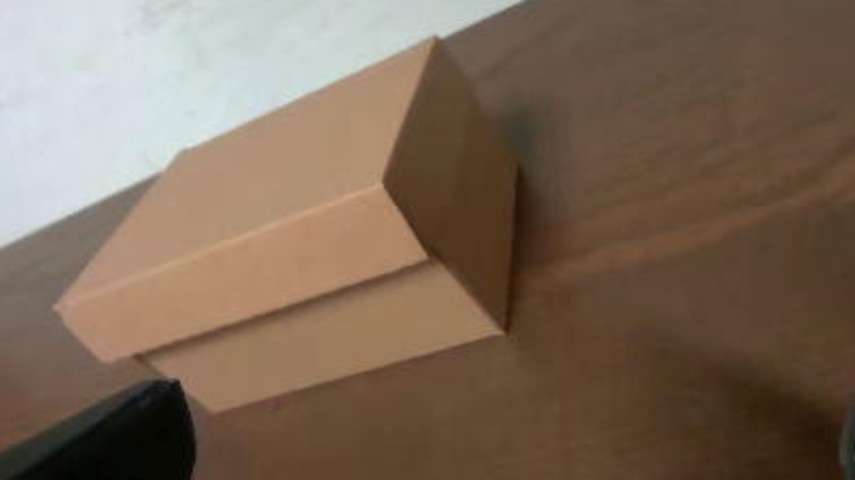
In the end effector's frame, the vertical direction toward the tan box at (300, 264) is down.
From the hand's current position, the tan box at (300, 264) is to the left.
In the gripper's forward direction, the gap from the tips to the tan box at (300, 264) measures 18 cm.
